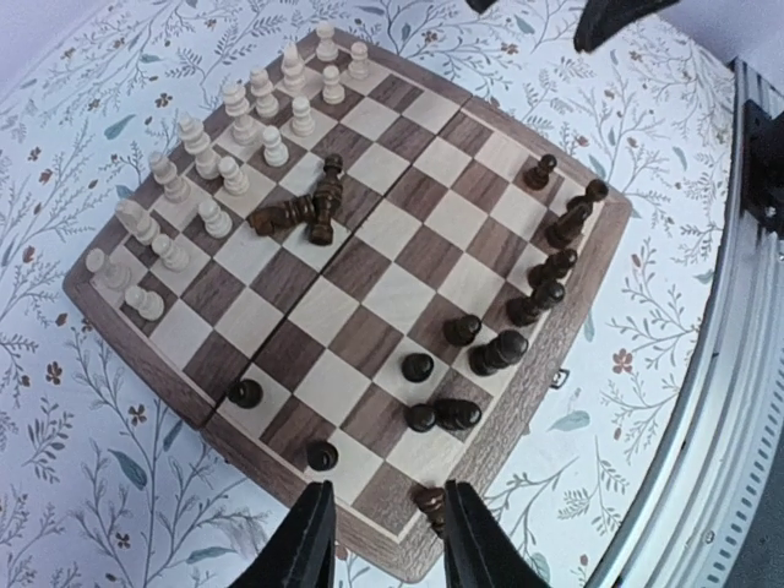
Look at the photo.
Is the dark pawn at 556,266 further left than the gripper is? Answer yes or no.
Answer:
no
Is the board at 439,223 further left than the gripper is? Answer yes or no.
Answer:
no
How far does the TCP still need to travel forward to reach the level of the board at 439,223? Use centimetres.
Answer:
It's 17.6 cm.
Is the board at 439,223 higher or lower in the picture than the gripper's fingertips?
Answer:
In the picture, the board at 439,223 appears higher than the gripper's fingertips.
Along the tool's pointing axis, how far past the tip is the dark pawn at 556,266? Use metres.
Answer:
0.131 m more.
